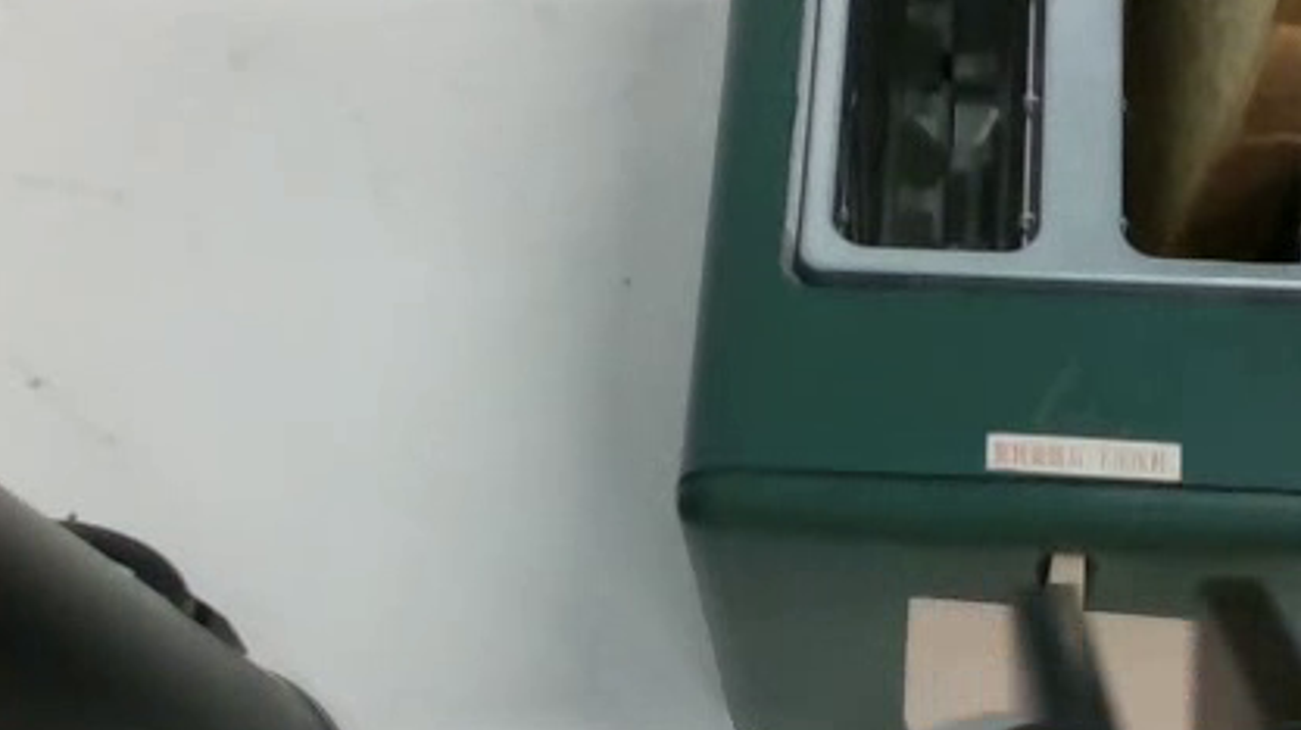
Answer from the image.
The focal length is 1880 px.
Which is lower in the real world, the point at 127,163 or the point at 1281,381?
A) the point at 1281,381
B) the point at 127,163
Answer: B) the point at 127,163
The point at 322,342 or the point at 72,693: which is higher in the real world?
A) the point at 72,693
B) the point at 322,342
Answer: A) the point at 72,693
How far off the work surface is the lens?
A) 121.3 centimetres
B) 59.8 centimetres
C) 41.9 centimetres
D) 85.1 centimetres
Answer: C) 41.9 centimetres
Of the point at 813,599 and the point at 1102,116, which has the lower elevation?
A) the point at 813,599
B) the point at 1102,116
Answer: A) the point at 813,599
